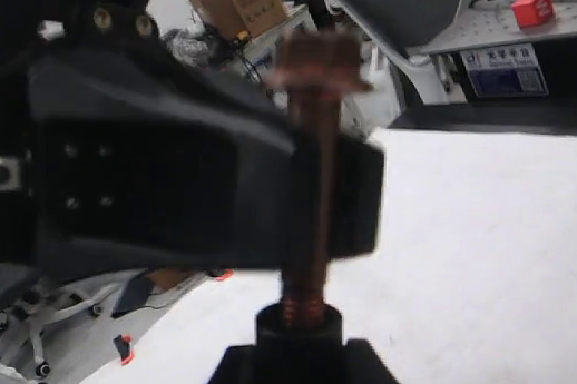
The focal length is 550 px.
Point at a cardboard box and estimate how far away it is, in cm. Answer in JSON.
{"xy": [232, 15], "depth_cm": 219.4}
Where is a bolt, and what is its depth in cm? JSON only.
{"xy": [319, 62], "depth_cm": 9.6}
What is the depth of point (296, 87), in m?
0.099
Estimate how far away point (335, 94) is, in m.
0.100
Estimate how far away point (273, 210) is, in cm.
10.9
